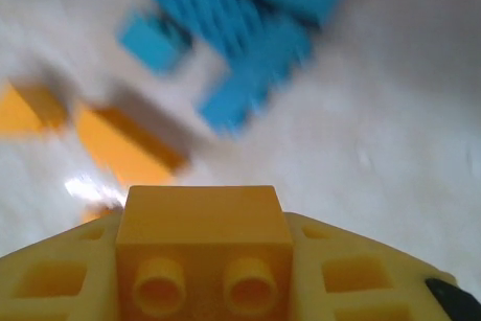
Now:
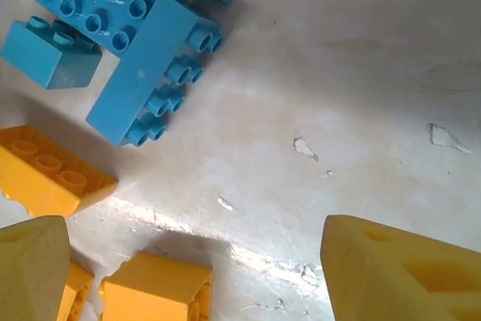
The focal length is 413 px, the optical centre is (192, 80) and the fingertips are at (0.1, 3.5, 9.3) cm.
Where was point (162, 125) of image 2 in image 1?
[244, 123]
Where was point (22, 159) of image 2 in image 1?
[122, 134]
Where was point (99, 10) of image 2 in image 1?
[215, 18]
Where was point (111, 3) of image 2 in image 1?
[227, 14]
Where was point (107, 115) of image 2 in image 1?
[219, 105]
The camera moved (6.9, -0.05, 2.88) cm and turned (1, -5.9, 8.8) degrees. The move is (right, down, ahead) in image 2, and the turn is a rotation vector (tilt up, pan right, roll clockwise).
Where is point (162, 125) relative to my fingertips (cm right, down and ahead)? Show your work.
In image 1: (244, 123)
Lens distortion: small
With the camera's turn undone = (244, 123) rotated by (-1, 5.9, -8.8) degrees = (295, 119)
Shift in x = 295 - 162 = 133 px
Pixels from centre = 295 - 192 = 103 px
Depth = (focal length * move right - pixels from centre * move ahead) / shift = (413 * 6.9 - 103 * 2.88) / 133 = (2849.7 - 296.64) / 133 = 2553.06 / 133 = 19.2 cm
Right of the camera = (x - centre x) * depth / focal length = (162 - 192) * 19.2 / 413 = -1.4 cm
Down from the camera = (y - centre y) * depth / focal length = (125 - 80) * 19.2 / 413 = 2.1 cm
Offset = (right, down, depth) - fingertips = (-1.4, 2.1, 19.2) - (0.1, 3.5, 9.3) = (-1.5, -1.4, 9.9) cm
Would the fingertips close on that exact spot? no
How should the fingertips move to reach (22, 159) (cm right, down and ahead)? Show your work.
In image 1: (122, 134)
Lens distortion: small
With the camera's turn undone = (122, 134) rotated by (-1, 5.9, -8.8) degrees = (174, 147)
Shift in x = 174 - 22 = 152 px
Pixels from centre = 174 - 192 = -18 px
Depth = (focal length * move right - pixels from centre * move ahead) / shift = (413 * 6.9 - (-18) * 2.88) / 152 = (2849.7 - (-51.84)) / 152 = 2901.54 / 152 = 19.1 cm
Right of the camera = (x - centre x) * depth / focal length = (22 - 192) * 19.1 / 413 = -7.9 cm
Down from the camera = (y - centre y) * depth / focal length = (159 - 80) * 19.1 / 413 = 3.7 cm
Offset = (right, down, depth) - fingertips = (-7.9, 3.7, 19.1) - (0.1, 3.5, 9.3) = (-8.0, 0.2, 9.8) cm
Would the fingertips close on that exact spot? no
